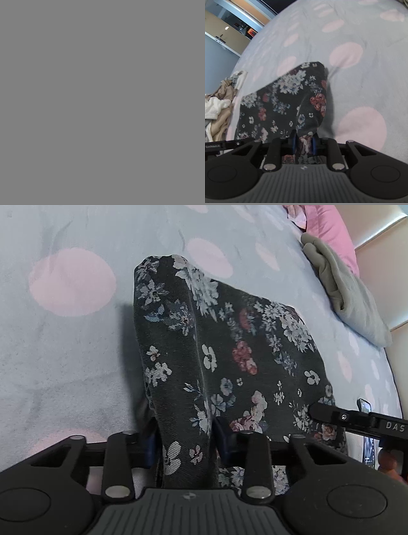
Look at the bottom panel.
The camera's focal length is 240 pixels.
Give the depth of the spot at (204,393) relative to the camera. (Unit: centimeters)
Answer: Around 13.2 cm.
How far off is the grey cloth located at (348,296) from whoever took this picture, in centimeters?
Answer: Around 48.6 cm.
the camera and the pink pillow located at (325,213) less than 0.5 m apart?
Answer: No.
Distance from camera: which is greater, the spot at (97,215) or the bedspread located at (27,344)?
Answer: The spot at (97,215).
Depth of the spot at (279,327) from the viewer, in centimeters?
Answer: Around 22.9 cm.
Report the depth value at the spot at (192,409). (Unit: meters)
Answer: Around 0.124 m.
